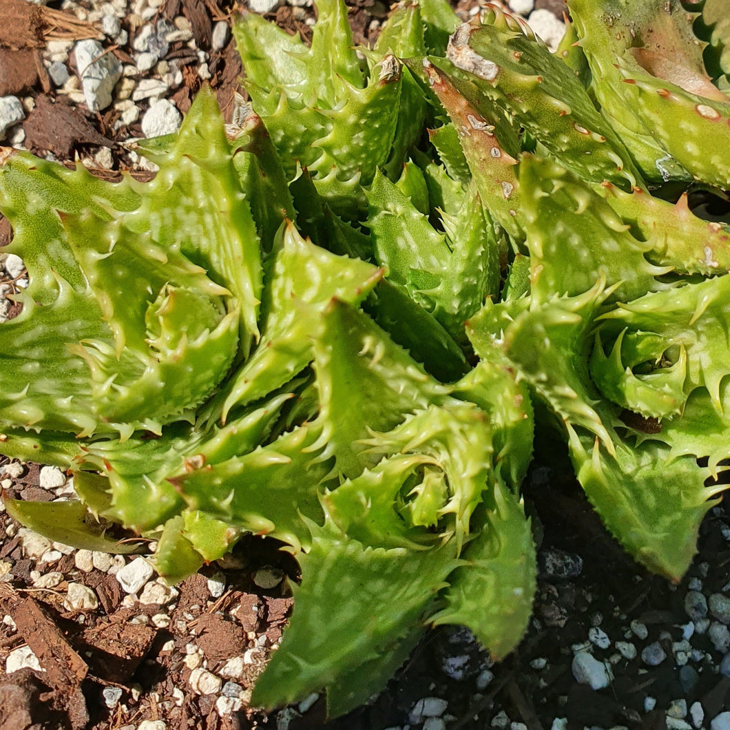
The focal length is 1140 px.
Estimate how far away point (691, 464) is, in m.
0.176
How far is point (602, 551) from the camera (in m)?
0.192
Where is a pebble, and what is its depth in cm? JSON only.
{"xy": [96, 73], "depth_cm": 24.3}
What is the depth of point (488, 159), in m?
0.172
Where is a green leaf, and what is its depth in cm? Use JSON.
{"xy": [351, 620], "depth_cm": 16.1}
